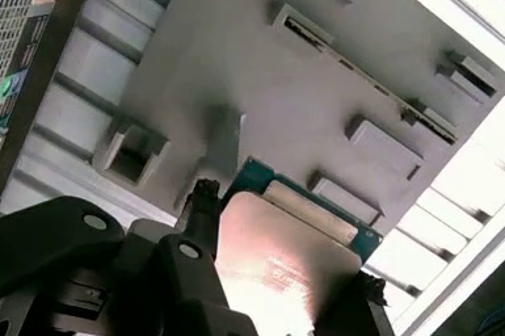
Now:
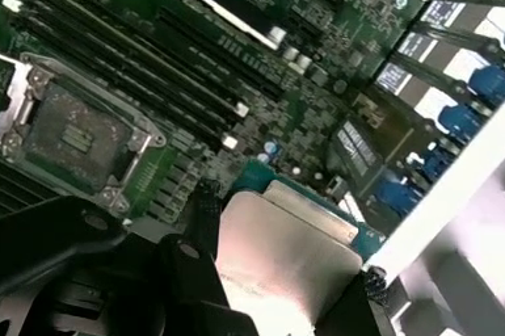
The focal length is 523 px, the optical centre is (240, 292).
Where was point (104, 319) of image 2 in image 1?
on the gripper
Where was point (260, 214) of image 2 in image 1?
moved
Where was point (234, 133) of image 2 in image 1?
out of view
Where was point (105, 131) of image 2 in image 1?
out of view
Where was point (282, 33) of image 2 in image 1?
out of view
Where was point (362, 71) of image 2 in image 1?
out of view
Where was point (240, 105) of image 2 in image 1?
out of view
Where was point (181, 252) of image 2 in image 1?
on the gripper
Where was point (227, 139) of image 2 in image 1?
out of view
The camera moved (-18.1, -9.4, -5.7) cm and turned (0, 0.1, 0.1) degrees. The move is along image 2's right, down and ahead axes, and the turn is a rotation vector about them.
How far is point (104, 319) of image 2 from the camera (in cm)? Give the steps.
In image 1: it moves with the camera, so can't triangulate
Depth by eye ≈ 10.8 cm
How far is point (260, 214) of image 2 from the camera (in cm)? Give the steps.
In image 1: it moved, so can't triangulate
Depth by eye ≈ 13.6 cm
